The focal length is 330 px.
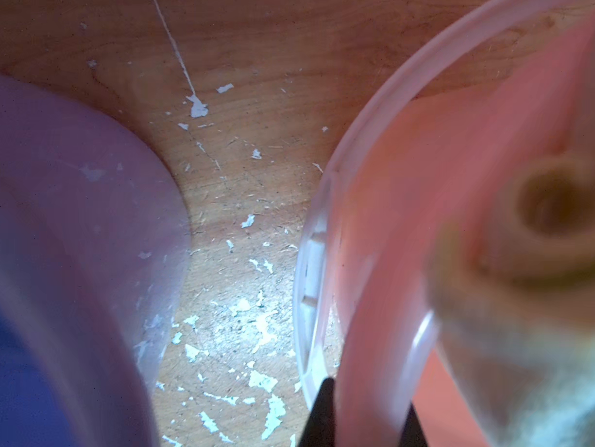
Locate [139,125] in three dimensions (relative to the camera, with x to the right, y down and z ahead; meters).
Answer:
(-0.094, -0.057, 0.222)

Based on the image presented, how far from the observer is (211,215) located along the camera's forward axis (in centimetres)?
23.9

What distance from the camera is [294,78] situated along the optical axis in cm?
22.3

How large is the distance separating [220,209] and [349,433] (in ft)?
0.620

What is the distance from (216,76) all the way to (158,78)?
0.108ft

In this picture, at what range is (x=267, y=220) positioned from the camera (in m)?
0.244

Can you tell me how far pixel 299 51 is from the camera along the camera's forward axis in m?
0.220

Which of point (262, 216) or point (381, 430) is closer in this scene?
point (381, 430)

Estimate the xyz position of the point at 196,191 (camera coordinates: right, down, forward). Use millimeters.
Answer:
(-64, -21, 235)

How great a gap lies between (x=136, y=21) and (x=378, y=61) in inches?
5.96

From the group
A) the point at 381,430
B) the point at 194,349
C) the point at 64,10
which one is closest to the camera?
the point at 381,430

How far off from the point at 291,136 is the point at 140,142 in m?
0.092

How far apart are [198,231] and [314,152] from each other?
9.5 cm

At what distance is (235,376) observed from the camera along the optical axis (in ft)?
0.888

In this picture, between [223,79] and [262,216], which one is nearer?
[223,79]

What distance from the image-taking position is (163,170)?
0.744 feet

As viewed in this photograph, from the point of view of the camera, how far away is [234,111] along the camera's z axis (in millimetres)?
225

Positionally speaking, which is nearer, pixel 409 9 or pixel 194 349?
pixel 409 9

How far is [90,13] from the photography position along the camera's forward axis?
206mm

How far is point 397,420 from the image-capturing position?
64 mm

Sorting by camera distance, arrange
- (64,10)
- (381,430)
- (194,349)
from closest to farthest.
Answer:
1. (381,430)
2. (64,10)
3. (194,349)

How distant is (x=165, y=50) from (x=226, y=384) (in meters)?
0.223

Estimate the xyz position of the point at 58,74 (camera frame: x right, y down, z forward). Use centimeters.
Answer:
(-13.2, -8.0, 21.2)
